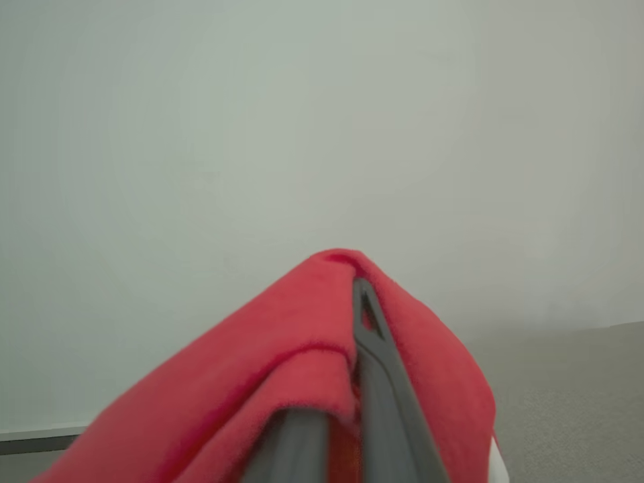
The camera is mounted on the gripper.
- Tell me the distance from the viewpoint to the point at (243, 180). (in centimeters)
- Around 61.1 cm.
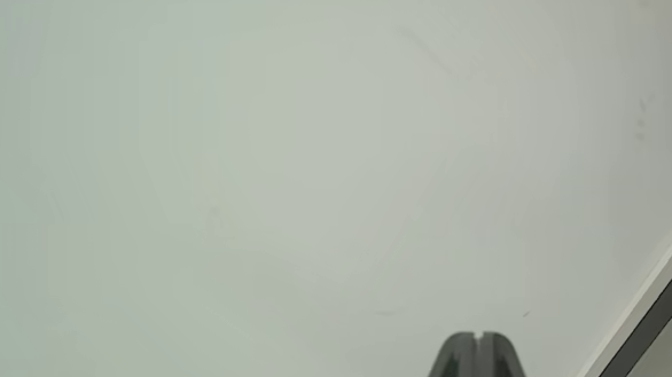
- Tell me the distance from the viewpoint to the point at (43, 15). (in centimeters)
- Around 67.1 cm.
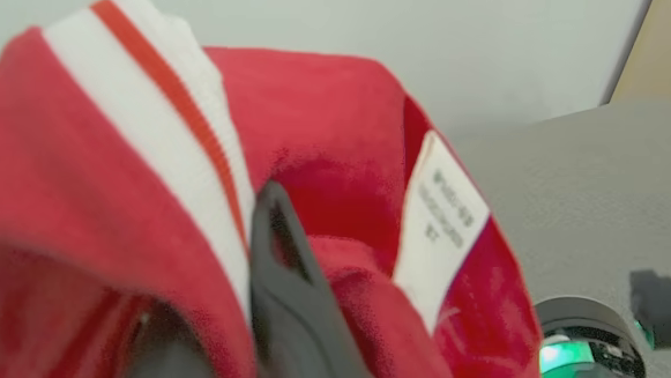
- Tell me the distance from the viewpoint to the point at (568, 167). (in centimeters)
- Around 79.0 cm.
